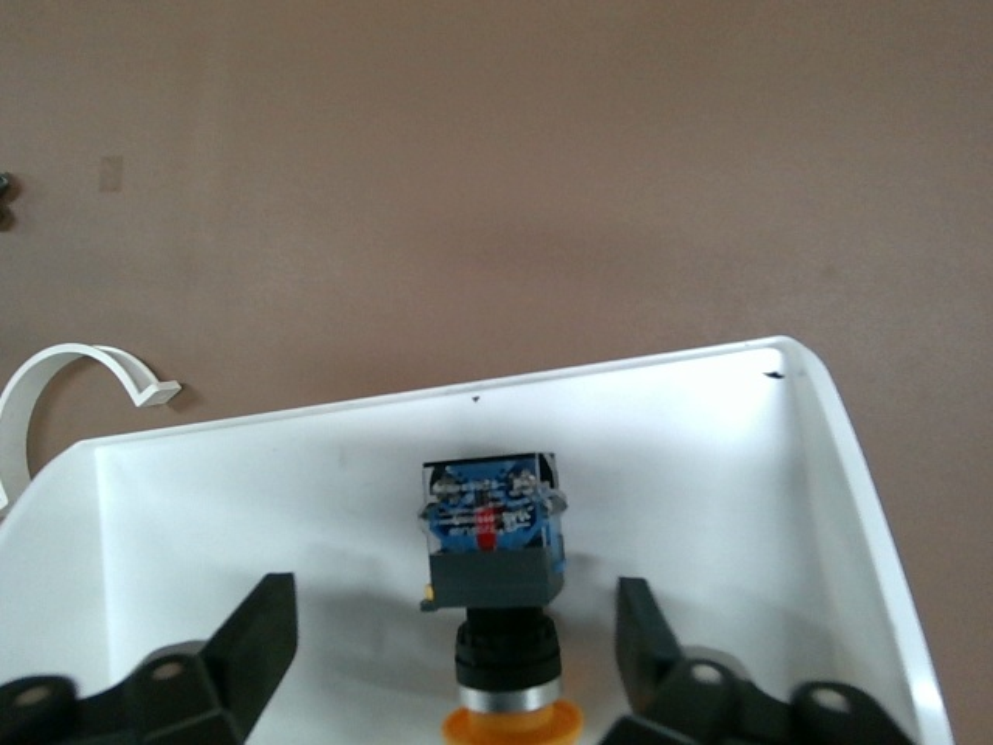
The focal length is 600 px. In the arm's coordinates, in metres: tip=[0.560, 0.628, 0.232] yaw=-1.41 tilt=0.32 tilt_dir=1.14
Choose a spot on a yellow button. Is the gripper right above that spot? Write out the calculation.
Yellow button: at (491, 582)
Going straight down, the gripper lands at: (460, 593)
Offset right in the picture ≈ 0.013 m
Offset up in the picture ≈ 0.008 m
Picture right, in the arm's axes = (cos(yaw), sin(yaw)) = (cos(-1.41), sin(-1.41)) = (0.160, -0.987)
Picture up, in the arm's axes = (-sin(yaw), cos(yaw)) = (0.987, 0.160)
Move = offset right × picture right + offset up × picture up = 0.013 × (0.160, -0.987) + 0.008 × (0.987, 0.160) = (0.010, -0.012) m
Target = tip + move = (0.560, 0.628) + (0.010, -0.012) = (0.570, 0.616) m
Distance to move = √(0.010² + (-0.012)²) = 0.016 m
Lined up (within 0.02 m)? 0.016 < 0.02, so yes
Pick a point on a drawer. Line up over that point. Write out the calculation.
Drawer: at (233, 511)
Going straight down, the gripper lands at: (460, 593)
Offset right in the picture ≈ -0.088 m
Offset up in the picture ≈ 0.016 m
Picture right, in the arm's axes = (cos(yaw), sin(yaw)) = (cos(-1.41), sin(-1.41)) = (0.160, -0.987)
Picture up, in the arm's axes = (-sin(yaw), cos(yaw)) = (0.987, 0.160)
Move = offset right × picture right + offset up × picture up = -0.088 × (0.160, -0.987) + 0.016 × (0.987, 0.160) = (0.002, 0.089) m
Target = tip + move = (0.560, 0.628) + (0.002, 0.089) = (0.562, 0.717) m
Distance to move = √(0.002² + 0.089²) = 0.089 m
Lined up to begin with (within 0.02 m)? 0.089 ≥ 0.02, so no
